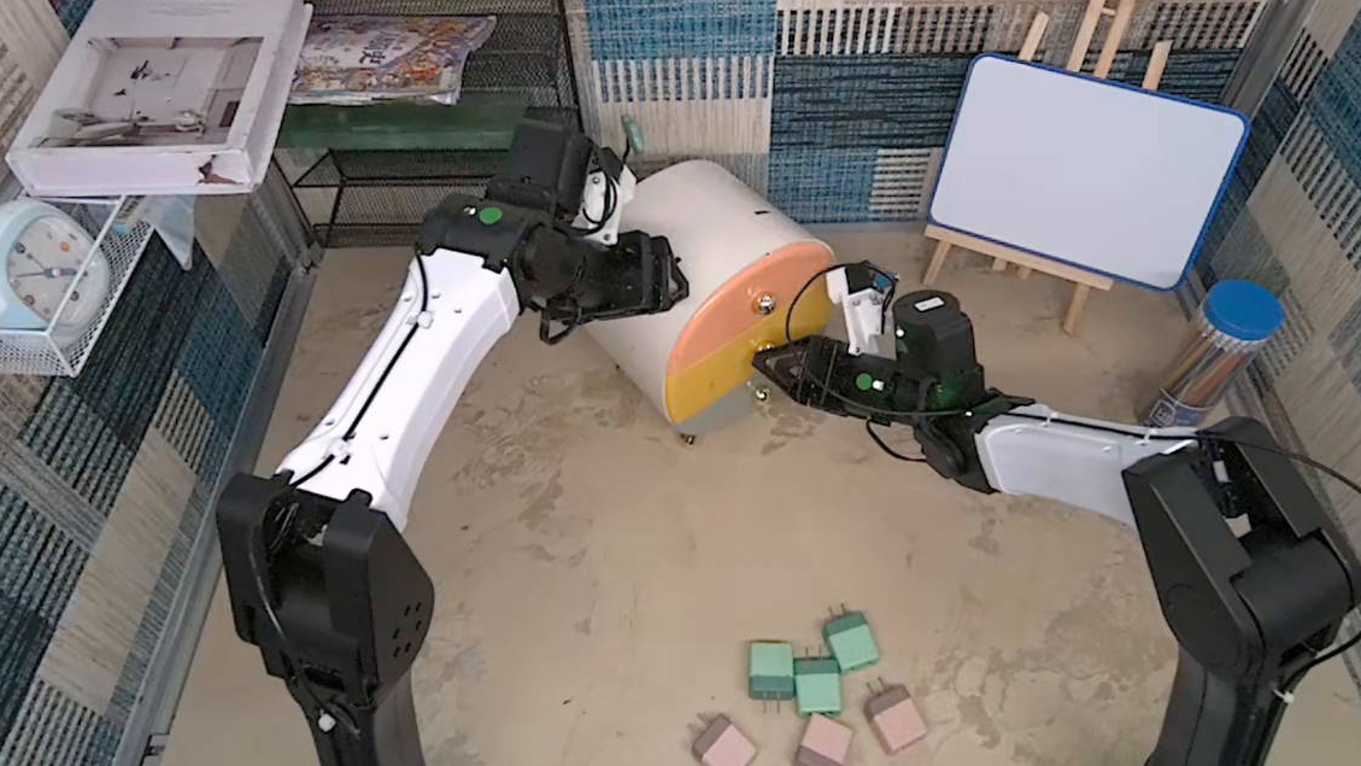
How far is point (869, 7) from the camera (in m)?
1.030
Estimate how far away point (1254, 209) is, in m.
1.113
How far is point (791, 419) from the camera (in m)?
1.048
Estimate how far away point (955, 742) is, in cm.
83.1
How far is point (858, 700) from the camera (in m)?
0.850
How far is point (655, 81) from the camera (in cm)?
110.1
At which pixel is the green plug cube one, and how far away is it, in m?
(854, 645), 0.865 m
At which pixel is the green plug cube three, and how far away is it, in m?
(817, 678), 0.846 m
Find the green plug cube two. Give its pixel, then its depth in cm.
(772, 674), 84.3 cm
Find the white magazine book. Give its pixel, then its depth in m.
(170, 81), 0.762 m
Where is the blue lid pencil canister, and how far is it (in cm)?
(1239, 316), 87.6 cm
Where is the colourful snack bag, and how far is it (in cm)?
(346, 56), 86.0 cm
